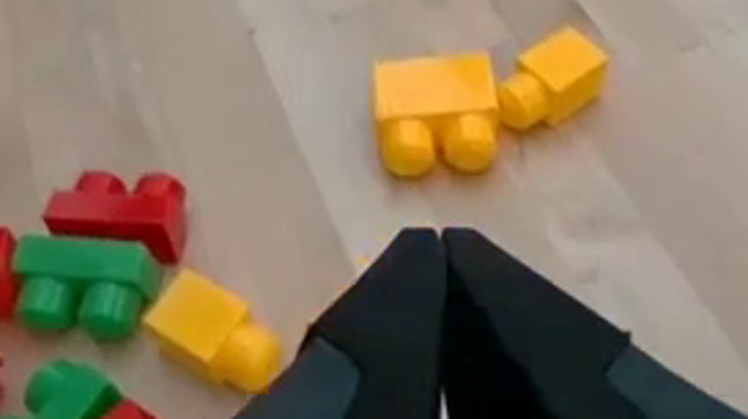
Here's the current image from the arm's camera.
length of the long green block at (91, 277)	6.1 cm
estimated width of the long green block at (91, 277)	4.0 cm
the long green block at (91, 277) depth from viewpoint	40.7 cm
